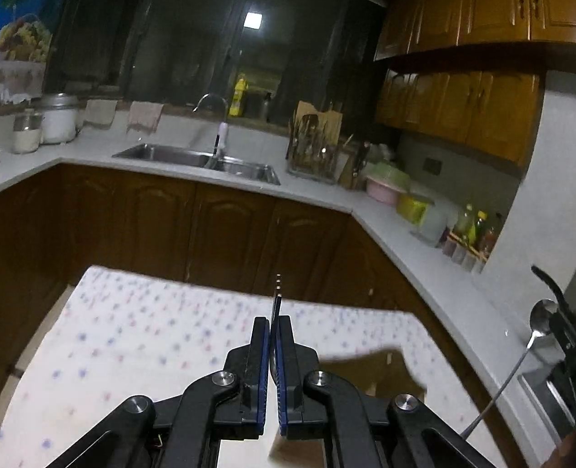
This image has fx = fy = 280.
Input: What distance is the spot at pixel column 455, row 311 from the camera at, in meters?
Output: Around 0.642 m.
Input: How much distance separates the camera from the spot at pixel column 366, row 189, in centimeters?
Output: Around 172.8 cm.
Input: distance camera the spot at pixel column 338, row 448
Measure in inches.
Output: Maybe 1.8 in.
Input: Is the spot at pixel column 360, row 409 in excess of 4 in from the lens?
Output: No.
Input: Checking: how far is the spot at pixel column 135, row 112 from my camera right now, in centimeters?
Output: 140.4 cm from the camera.
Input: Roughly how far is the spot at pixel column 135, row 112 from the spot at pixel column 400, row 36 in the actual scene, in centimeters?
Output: The distance is about 164.6 cm.
